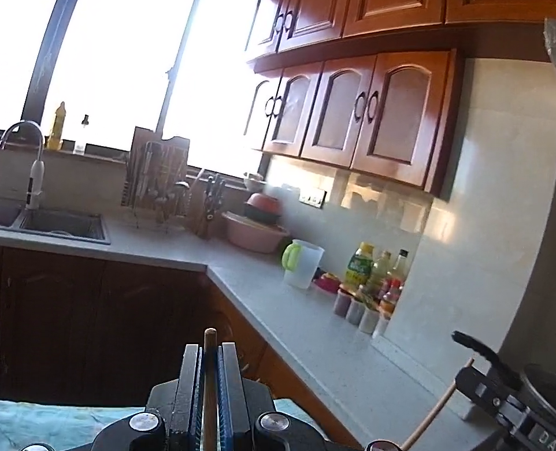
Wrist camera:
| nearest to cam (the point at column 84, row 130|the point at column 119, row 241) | The point at column 119, row 241. |
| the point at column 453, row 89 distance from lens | 3ft. |
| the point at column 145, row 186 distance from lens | 5ft. |
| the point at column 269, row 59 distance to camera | 5ft. |
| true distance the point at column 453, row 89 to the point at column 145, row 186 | 4ft. |
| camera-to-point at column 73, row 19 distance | 5ft. |
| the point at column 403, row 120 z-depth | 3ft. |
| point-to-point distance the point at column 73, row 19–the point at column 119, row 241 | 4ft. |
